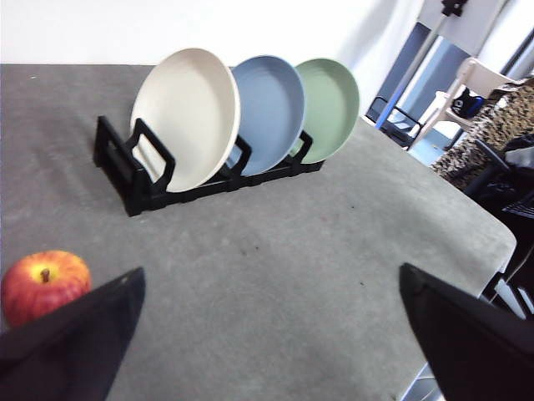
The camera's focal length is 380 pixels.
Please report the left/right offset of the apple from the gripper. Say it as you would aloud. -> One hundred ninety-nine millimetres left.
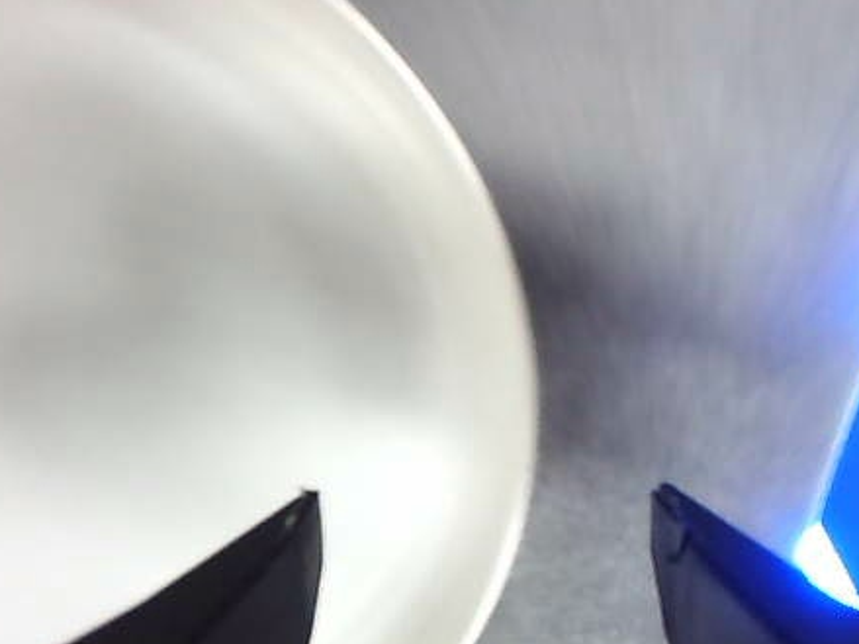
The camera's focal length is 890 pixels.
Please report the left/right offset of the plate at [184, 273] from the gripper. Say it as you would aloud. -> Seventy-five millimetres left.
